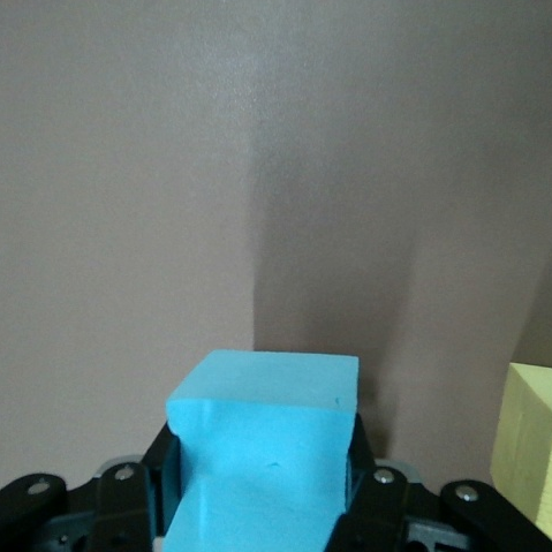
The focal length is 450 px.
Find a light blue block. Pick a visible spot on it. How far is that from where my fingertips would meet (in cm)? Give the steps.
Where the fingertips would meet: pixel (266, 449), depth ≈ 16.4 cm
Light blue block: pixel (263, 420), depth ≈ 13.1 cm
Ahead = object depth - fingertip depth = 13.1 - 16.4 = -3.3 cm
Right of the fingertips ≈ 0.1 cm
Down from the fingertips ≈ -2.1 cm
Total distance = sqrt(ahead^2 + right^2 + down^2) = sqrt((-3.3)^2 + 0.1^2 + (-2.1)^2) = 3.9 cm
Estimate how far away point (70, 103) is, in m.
0.218
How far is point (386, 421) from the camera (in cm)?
22.5
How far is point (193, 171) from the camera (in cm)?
21.7
